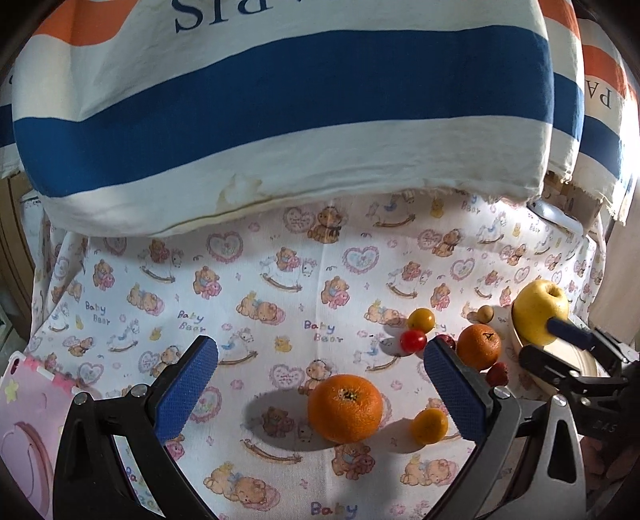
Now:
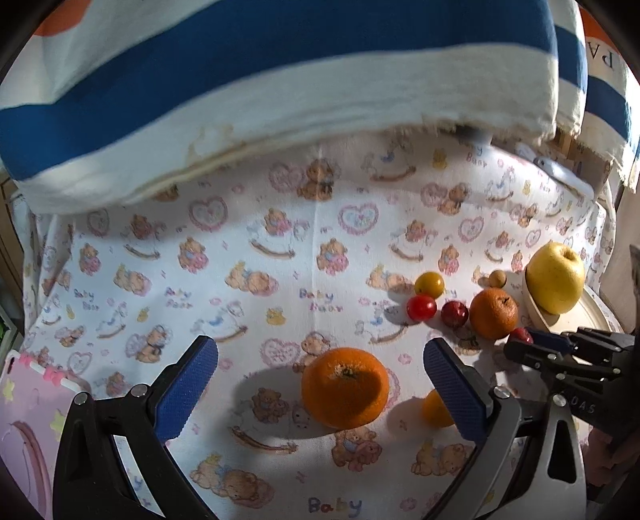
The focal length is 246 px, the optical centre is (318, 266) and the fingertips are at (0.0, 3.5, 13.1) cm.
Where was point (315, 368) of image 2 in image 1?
[319, 390]
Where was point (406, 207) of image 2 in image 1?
[404, 250]
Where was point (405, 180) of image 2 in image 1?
[405, 227]
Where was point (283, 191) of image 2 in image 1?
[295, 232]
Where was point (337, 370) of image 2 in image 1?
[340, 393]
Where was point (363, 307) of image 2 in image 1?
[361, 338]
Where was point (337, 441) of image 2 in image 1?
[336, 454]
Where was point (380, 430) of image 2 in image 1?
[374, 445]
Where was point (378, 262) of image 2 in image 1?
[376, 298]
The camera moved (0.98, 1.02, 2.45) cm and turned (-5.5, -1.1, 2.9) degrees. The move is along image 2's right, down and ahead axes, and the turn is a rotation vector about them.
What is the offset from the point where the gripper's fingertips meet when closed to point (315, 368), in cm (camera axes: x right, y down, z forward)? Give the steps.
Same point in image 1: (319, 390)
Lens distortion: too large to triangulate
Depth ≈ 12.6 cm
Right of the camera ≈ -0.2 cm
Down from the camera ≈ 5.5 cm
From the fingertips = (right, down, depth) - fingertips = (-0.2, 5.5, 12.6) - (0.0, 3.5, 13.1) = (-0.2, 2.0, -0.5) cm
Between the fingers? no
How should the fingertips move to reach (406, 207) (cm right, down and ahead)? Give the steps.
Same point in image 1: (404, 250)
Lens distortion: too large to triangulate
Depth ≈ 20.9 cm
Right of the camera ≈ 8.0 cm
Down from the camera ≈ -5.4 cm
From the fingertips = (right, down, depth) - fingertips = (8.0, -5.4, 20.9) - (0.0, 3.5, 13.1) = (8.0, -8.9, 7.8) cm
Between the fingers? no
